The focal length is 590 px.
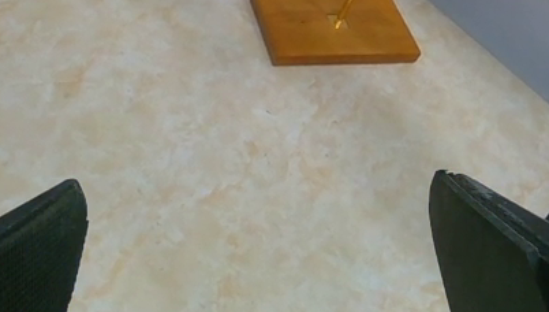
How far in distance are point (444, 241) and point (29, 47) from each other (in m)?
0.598

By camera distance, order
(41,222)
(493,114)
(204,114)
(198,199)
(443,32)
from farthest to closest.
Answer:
(443,32), (493,114), (204,114), (198,199), (41,222)

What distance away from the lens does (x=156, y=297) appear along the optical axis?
530 millimetres

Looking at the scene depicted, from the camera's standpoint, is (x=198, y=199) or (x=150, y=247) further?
(x=198, y=199)

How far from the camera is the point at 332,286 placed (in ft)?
1.931

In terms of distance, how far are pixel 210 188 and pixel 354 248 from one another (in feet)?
0.526

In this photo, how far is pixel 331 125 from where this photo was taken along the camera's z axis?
0.701m

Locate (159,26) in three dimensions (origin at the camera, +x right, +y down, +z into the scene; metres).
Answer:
(-0.141, -0.157, 0.707)

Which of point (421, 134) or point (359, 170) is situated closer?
point (359, 170)

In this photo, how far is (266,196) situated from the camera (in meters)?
0.621

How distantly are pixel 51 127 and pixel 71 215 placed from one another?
1.607 feet

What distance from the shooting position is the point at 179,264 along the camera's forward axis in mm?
553

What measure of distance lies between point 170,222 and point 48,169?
0.127 metres

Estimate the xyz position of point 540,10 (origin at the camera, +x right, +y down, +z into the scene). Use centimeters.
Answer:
(39.2, -21.5, 86.1)

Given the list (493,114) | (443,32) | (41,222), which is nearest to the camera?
(41,222)

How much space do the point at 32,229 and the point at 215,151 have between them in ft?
1.712

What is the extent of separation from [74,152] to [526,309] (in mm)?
541

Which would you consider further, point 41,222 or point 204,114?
point 204,114

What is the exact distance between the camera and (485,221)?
0.375 ft

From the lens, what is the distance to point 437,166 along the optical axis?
0.716 metres

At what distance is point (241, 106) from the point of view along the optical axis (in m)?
0.676

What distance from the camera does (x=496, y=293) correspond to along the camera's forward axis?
0.111 metres

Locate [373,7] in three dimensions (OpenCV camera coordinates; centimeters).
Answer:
(13.9, -20.8, 81.9)
